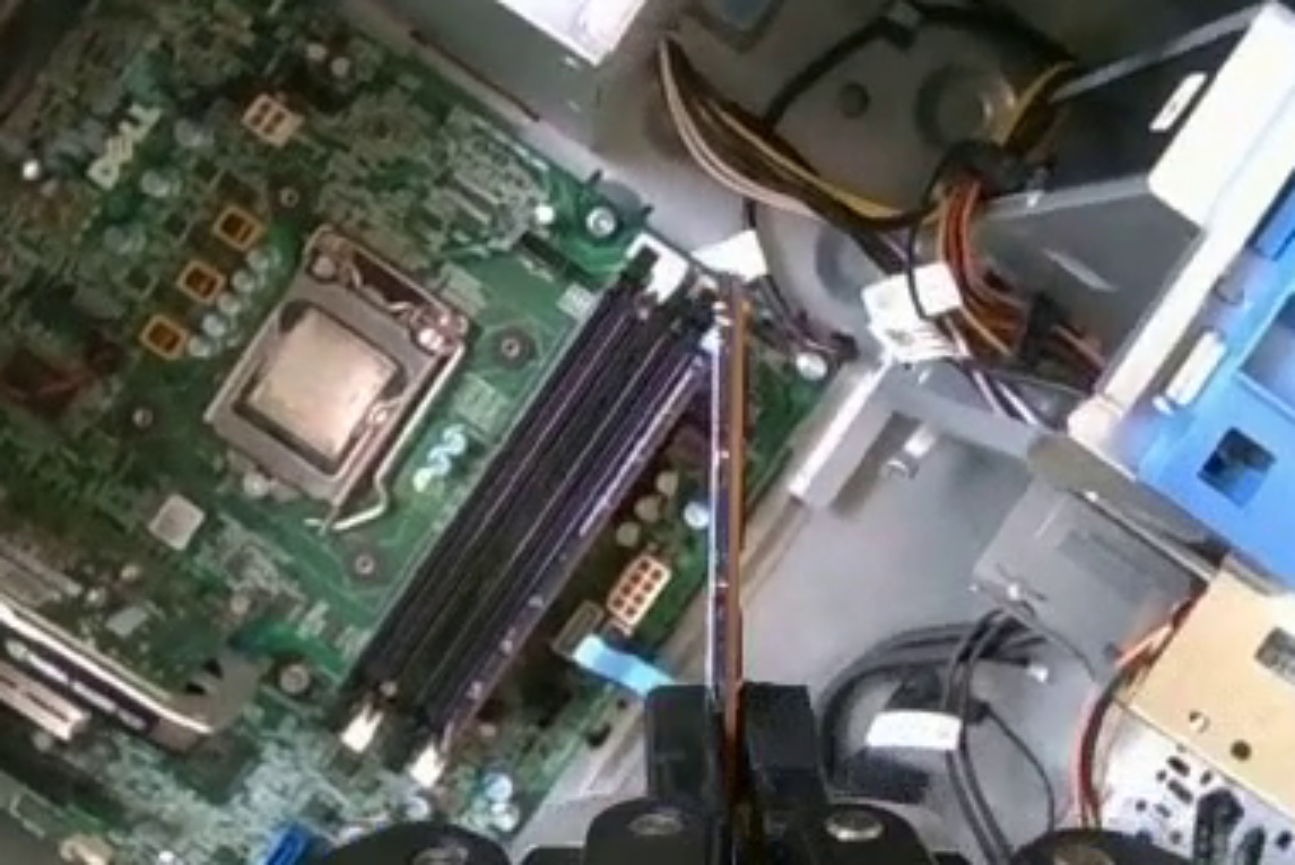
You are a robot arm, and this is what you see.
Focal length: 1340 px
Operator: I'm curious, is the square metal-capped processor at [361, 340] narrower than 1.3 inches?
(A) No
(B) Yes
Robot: (A)
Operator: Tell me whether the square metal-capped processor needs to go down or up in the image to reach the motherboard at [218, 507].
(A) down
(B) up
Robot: (A)
